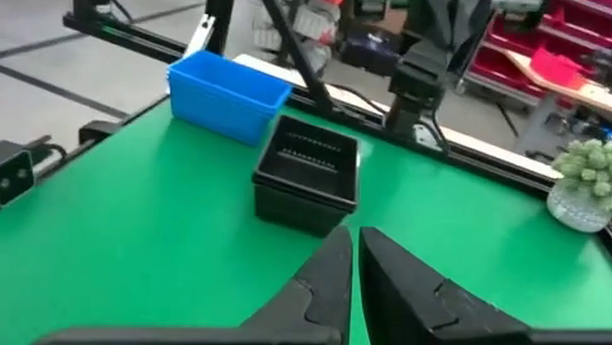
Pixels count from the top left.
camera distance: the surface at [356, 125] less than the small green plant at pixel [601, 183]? no
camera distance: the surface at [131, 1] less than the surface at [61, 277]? no
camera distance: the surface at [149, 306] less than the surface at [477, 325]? no
